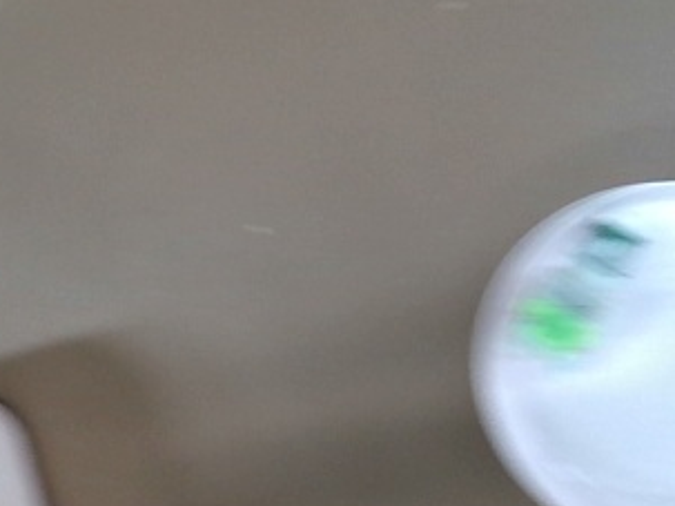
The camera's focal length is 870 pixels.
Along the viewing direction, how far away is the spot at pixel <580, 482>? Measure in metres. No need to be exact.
0.44 m.
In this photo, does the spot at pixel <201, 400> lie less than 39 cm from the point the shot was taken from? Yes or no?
No.
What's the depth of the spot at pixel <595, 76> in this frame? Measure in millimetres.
435 mm.
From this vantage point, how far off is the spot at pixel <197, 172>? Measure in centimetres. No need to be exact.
53 cm.
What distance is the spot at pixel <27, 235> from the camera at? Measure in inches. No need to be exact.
23 in.
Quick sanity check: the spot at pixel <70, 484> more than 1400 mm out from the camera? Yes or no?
No.
